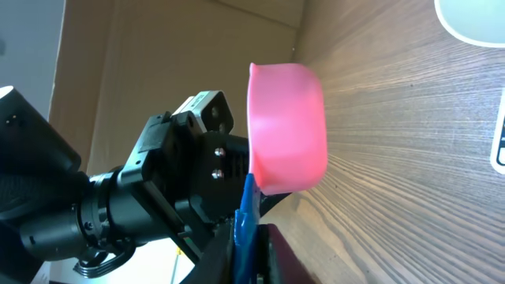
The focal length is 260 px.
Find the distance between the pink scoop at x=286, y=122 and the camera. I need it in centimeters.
I'd estimate 11.0 centimeters.

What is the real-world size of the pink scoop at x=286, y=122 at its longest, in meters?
I'd say 0.061 meters.

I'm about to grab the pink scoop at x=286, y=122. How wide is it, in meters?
Looks like 0.034 meters.

